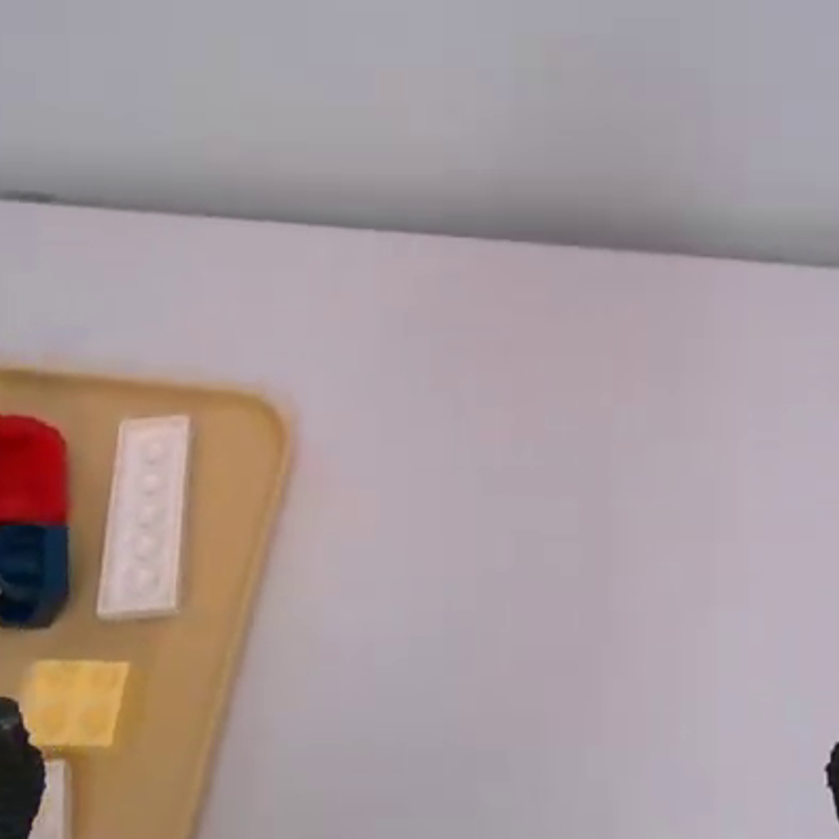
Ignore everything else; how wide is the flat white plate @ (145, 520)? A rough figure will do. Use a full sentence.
To fit around the flat white plate @ (145, 520), the fingers should spread 3 centimeters.
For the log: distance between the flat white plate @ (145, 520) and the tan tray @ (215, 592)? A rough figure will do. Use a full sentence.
The real-world distance between the flat white plate @ (145, 520) and the tan tray @ (215, 592) is approximately 5 centimeters.
